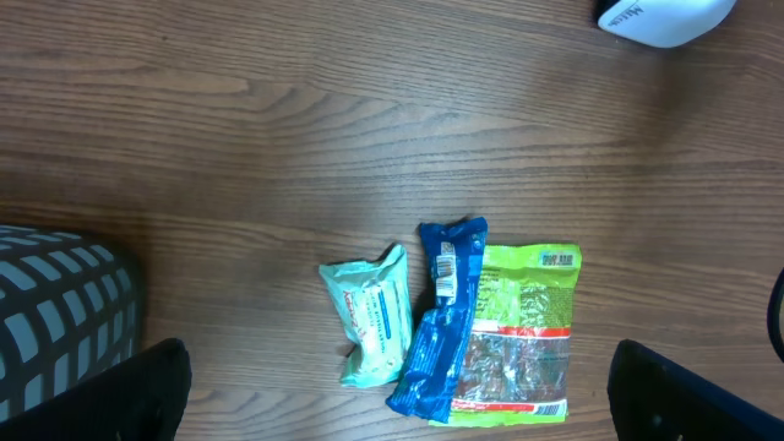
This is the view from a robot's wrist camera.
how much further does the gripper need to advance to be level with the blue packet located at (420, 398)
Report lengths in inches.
Approximately 7.1 inches

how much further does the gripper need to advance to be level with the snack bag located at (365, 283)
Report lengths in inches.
Approximately 8.4 inches

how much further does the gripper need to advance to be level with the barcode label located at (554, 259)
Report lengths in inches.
Approximately 10.4 inches

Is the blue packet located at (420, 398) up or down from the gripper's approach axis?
Down

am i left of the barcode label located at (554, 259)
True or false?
True

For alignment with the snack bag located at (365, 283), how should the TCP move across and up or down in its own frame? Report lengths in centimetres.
2.4 centimetres left, 12.6 centimetres down

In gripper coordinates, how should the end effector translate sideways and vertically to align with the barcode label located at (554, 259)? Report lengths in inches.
6.2 inches right, 5.2 inches down

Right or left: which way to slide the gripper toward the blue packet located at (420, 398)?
Right

